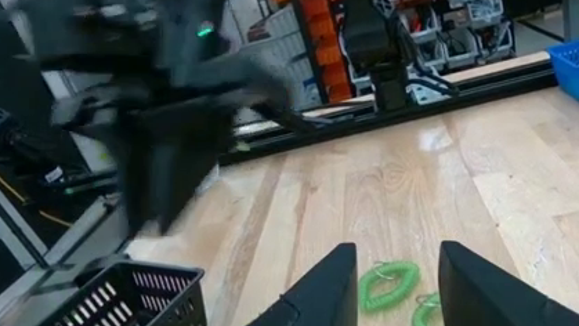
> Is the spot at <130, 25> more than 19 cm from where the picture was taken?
Yes
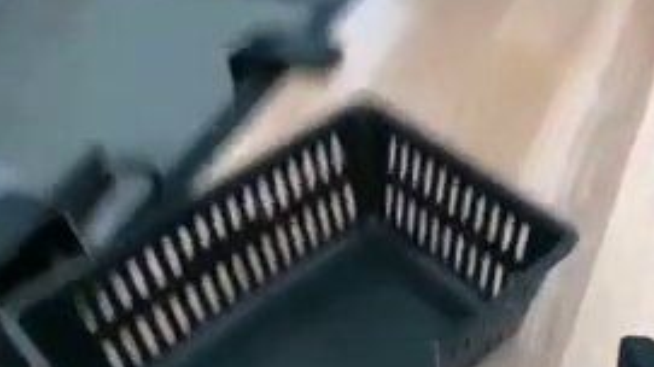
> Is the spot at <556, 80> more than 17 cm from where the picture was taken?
Yes
